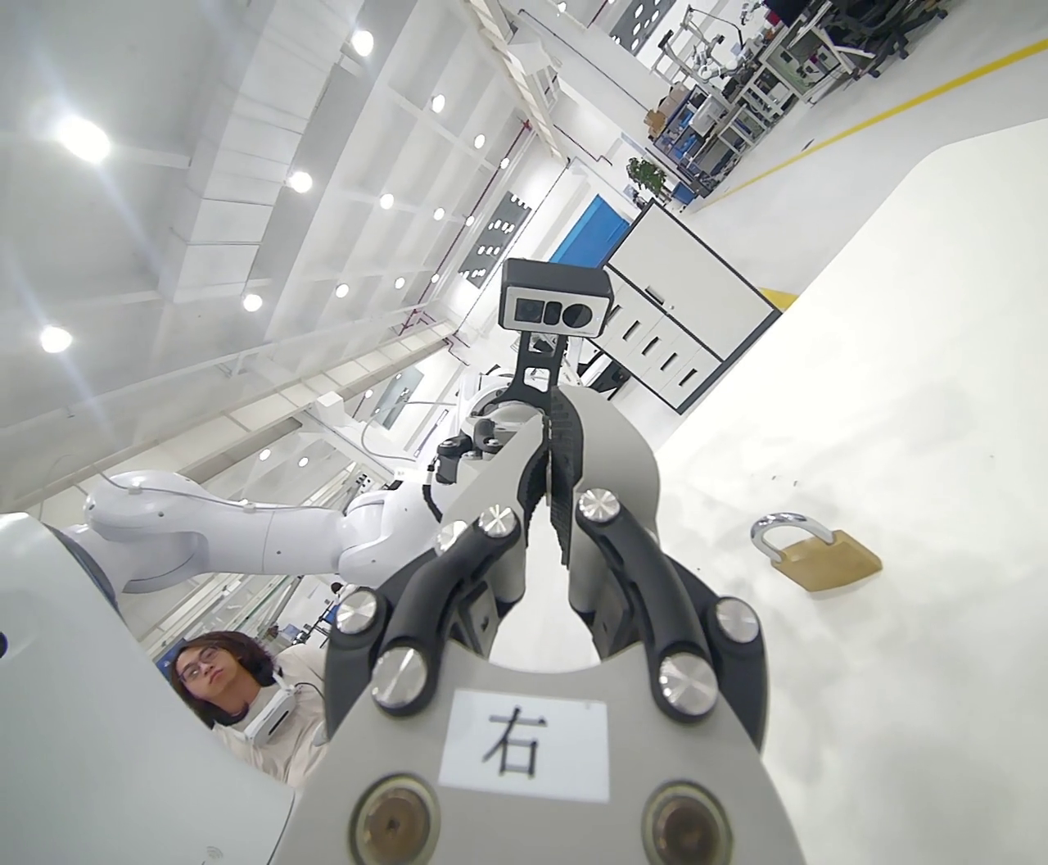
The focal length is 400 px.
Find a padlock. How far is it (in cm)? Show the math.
Pixel: (827, 561)
Edges: (760, 517), (856, 581)
Size in the image = √((856 - 760)² + (581 - 517)²) = 115 px
Real size ≈ 6.2 cm
Distance = focal length × real size / size in the image = 400 × 6.2 / 115 = 21.6 cm
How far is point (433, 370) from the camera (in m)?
5.890
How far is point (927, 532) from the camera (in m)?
0.184
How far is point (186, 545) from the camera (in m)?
0.443
